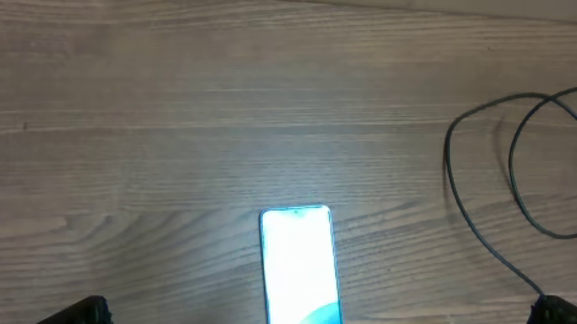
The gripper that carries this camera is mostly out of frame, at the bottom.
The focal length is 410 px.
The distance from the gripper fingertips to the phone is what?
about 328 mm
